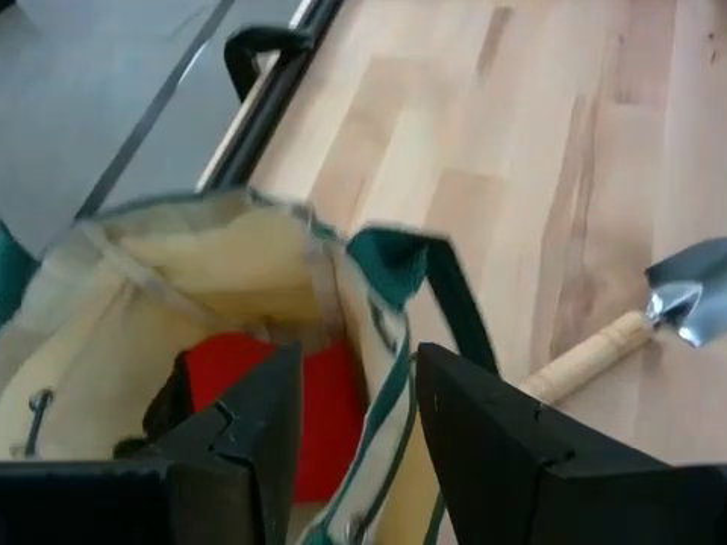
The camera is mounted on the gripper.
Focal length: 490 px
Which way to the wooden-handled trowel at (711, 282) from the tool tip, left or right?
The answer is right.

lateral offset of the wooden handle at (589, 358) from the gripper fingers?
Just about 13.0 cm to the right.

How far ahead along the tool axis is the wooden-handled trowel at (711, 282) from the TCP?
About 14.6 cm, forward only.

How far does the TCP still need to travel forward to reach the level of the wooden handle at (589, 358)?
12.6 cm forward.

